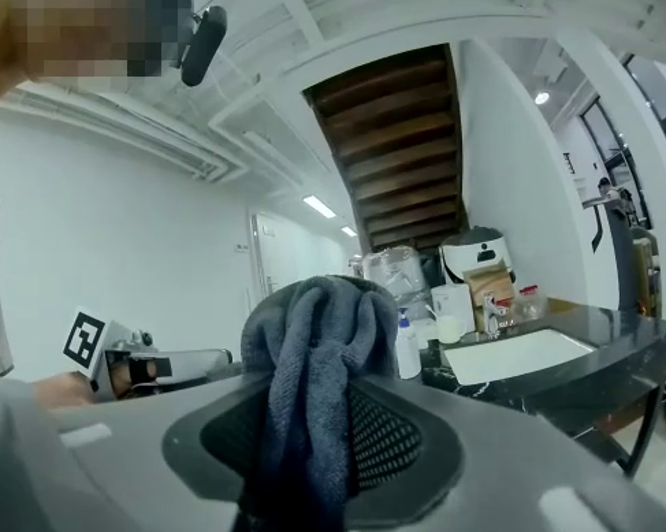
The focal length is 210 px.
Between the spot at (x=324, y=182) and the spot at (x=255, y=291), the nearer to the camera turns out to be the spot at (x=255, y=291).
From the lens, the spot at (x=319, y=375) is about 0.09 m away.
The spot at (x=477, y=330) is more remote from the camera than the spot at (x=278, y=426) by 1.17 m.
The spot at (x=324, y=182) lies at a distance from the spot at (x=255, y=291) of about 2.00 m.
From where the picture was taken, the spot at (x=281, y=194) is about 2.95 m away.
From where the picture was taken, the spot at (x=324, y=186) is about 3.32 m away.
